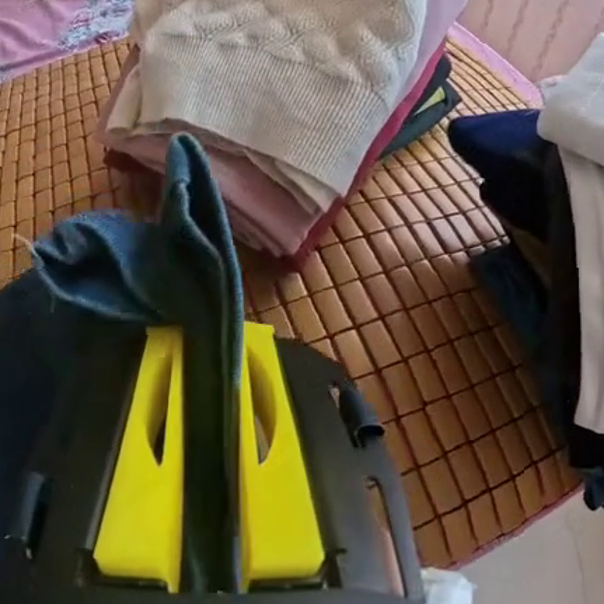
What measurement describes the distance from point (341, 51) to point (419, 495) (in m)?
0.308

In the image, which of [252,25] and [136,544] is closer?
[136,544]

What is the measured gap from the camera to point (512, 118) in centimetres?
28.4

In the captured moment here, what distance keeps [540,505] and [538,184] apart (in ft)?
0.803

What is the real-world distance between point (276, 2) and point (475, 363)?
0.319 metres

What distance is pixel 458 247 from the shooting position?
385mm

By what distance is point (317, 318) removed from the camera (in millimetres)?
331

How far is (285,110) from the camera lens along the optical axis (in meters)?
0.235

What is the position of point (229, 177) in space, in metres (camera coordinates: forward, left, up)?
(0.255, 0.047, 0.084)

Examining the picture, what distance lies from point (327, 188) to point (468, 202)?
0.244 m

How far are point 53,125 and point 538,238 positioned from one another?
586 millimetres

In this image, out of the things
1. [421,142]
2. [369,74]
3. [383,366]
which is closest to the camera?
[369,74]

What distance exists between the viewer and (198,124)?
0.236 meters

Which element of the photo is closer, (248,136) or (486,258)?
(248,136)

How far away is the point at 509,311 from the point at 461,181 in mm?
174

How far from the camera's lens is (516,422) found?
0.303 metres

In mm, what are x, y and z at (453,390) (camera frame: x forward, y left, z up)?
(312, -127, -70)

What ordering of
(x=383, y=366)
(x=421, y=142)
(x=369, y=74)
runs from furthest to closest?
(x=421, y=142), (x=383, y=366), (x=369, y=74)

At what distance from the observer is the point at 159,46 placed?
0.234m

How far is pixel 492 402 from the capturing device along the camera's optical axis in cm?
31.0

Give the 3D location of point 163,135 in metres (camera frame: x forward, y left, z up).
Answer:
(0.254, 0.094, 0.120)

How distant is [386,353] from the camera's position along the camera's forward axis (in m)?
0.321

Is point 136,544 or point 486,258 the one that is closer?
point 136,544
